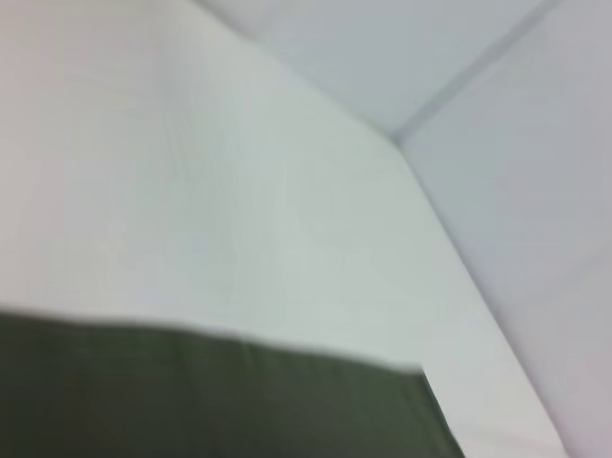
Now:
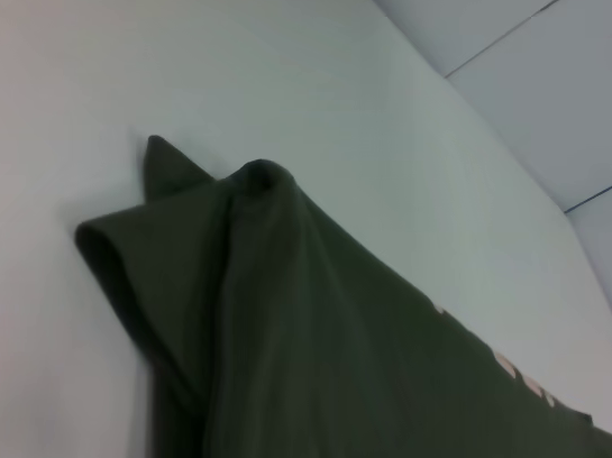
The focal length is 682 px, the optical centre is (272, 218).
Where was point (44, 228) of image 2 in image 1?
out of view
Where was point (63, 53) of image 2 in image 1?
out of view
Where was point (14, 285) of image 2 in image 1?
out of view
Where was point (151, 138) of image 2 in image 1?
out of view
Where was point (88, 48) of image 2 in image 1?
out of view
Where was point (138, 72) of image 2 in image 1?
out of view
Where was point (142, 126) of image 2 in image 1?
out of view
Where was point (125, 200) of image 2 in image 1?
out of view
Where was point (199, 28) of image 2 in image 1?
out of view
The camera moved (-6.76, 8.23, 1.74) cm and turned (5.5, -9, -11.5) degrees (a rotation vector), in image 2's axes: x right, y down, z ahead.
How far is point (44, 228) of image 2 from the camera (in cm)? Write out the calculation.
In image 1: out of view, so can't triangulate
Depth by eye ≈ 24.7 cm
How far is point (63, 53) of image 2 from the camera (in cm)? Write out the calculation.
In image 1: out of view, so can't triangulate
Depth by eye ≈ 31.2 cm
